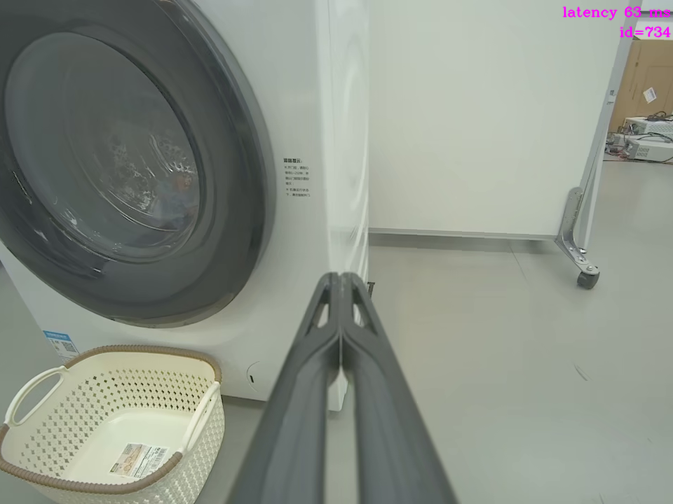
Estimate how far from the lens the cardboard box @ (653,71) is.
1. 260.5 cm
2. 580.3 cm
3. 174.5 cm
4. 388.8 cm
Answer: 1
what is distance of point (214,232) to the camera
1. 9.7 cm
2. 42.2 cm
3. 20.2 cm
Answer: 2
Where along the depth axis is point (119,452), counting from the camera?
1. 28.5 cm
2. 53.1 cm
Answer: 2
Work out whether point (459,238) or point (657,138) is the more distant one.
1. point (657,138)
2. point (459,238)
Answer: 1
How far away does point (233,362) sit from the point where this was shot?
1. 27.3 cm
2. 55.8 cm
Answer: 2
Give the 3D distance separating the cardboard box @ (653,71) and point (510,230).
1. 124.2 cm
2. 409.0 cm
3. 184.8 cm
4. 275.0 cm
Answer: 4
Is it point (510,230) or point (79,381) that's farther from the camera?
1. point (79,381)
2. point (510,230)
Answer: 2
